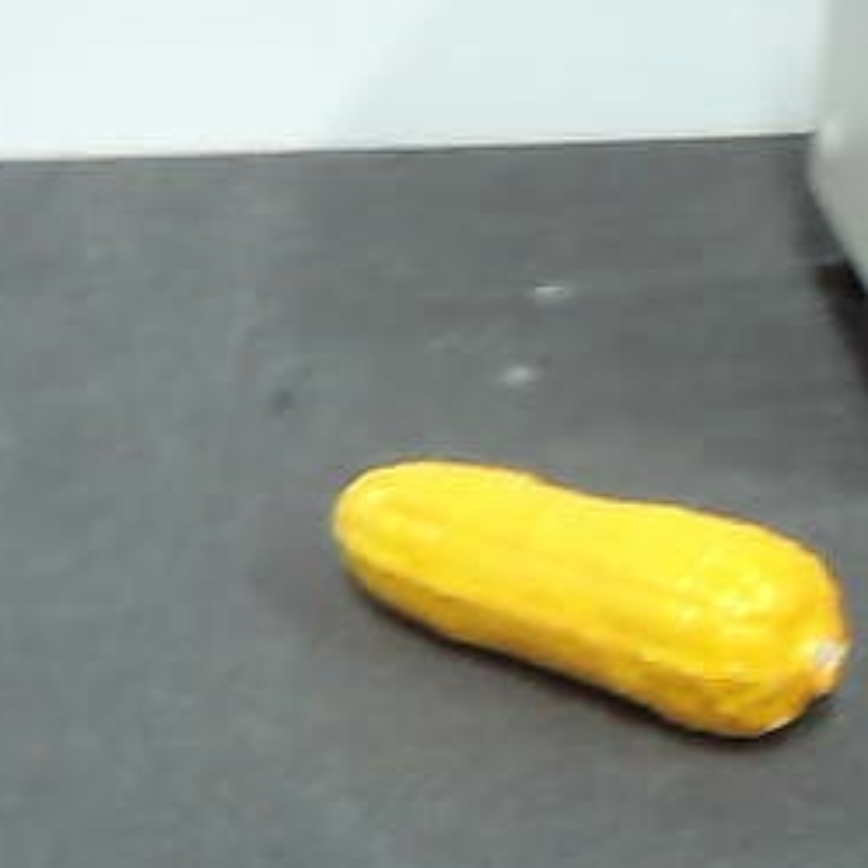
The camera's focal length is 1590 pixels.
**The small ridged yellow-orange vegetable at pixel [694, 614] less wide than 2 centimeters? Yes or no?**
no

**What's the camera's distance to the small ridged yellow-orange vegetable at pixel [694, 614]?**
33.3 centimeters

